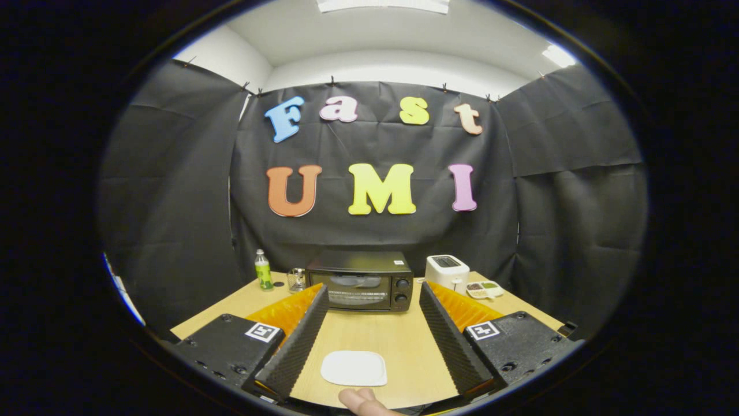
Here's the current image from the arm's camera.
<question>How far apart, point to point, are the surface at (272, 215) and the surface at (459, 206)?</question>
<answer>Looks like 40.5 in.</answer>
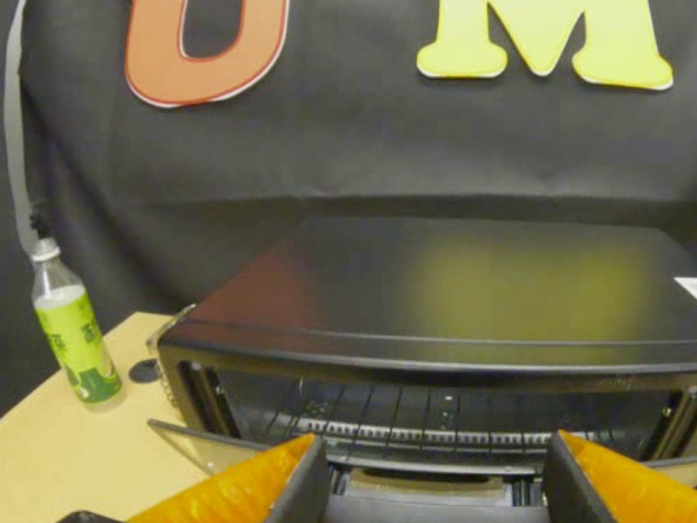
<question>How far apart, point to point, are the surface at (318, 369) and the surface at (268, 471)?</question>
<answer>Looks like 2.6 in.</answer>
